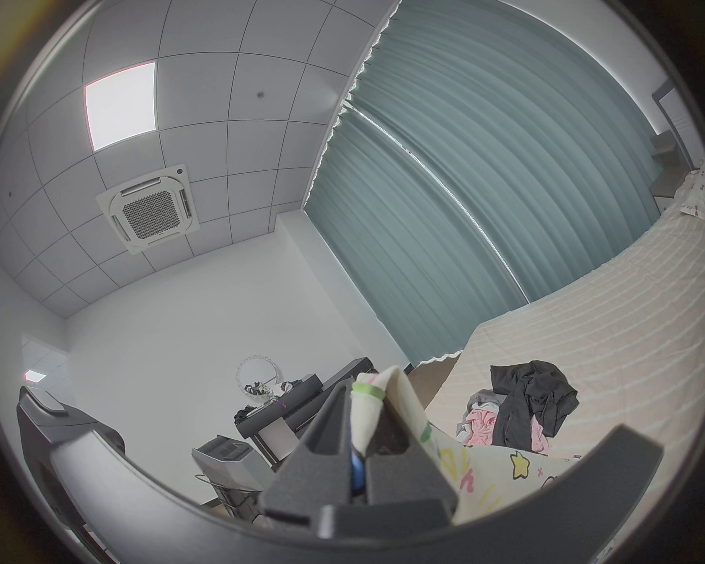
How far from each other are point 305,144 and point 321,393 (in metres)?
2.810

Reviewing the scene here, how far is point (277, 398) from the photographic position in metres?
1.645

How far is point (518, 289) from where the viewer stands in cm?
117.4

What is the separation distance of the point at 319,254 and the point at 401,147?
170.9 centimetres

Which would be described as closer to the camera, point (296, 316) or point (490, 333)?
point (490, 333)

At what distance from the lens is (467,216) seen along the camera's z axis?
129.9 cm

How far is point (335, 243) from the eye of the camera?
2.656 m

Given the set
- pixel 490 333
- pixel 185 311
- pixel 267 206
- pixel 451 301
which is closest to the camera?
pixel 490 333

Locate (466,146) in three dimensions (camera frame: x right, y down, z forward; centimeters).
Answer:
(84.2, -98.9, 107.4)

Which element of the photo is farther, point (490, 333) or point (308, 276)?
point (308, 276)

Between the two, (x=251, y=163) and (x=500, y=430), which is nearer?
(x=500, y=430)

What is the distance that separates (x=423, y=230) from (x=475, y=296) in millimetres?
745

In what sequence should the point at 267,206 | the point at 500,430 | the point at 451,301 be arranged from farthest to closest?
the point at 267,206 > the point at 451,301 > the point at 500,430

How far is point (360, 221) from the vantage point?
2152 mm

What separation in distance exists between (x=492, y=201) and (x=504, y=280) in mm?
608

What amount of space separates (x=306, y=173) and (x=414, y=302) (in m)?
2.173

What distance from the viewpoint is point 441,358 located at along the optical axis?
2.022 metres

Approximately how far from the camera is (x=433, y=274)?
1.721 metres

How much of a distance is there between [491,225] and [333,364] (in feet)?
7.554

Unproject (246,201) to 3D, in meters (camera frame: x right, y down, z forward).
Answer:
(-1.334, -1.025, 2.108)

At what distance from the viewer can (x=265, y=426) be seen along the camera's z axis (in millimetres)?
1448

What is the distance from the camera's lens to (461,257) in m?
1.458

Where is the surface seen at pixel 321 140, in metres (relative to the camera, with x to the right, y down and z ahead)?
(-0.367, -1.734, 1.978)
